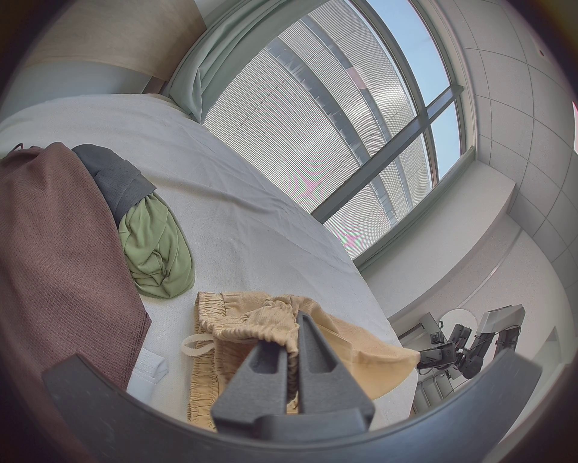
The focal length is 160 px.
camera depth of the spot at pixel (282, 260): 0.43 m
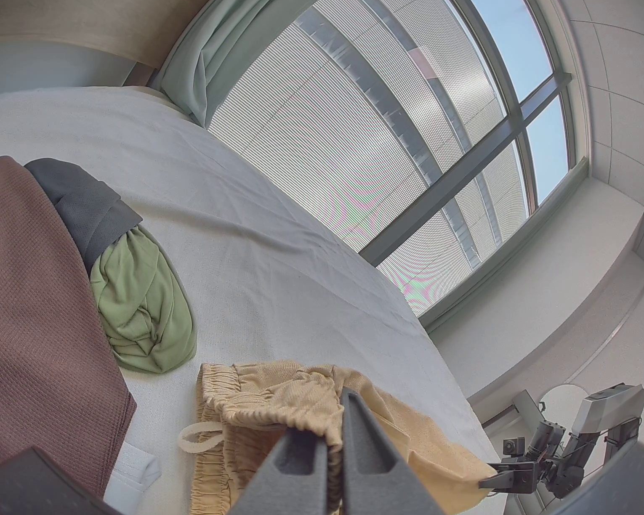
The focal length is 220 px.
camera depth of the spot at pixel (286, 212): 0.82 m
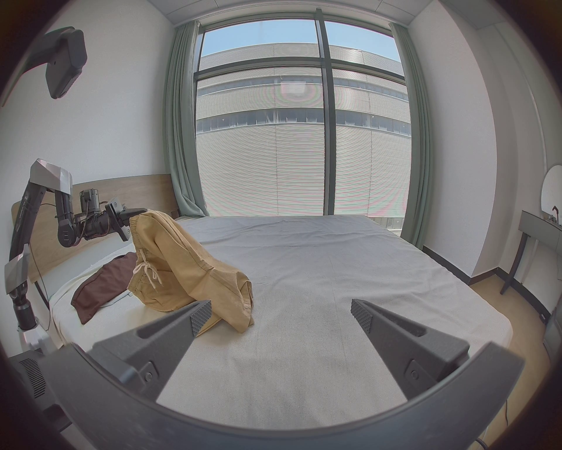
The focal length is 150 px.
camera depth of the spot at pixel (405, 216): 1.37 m
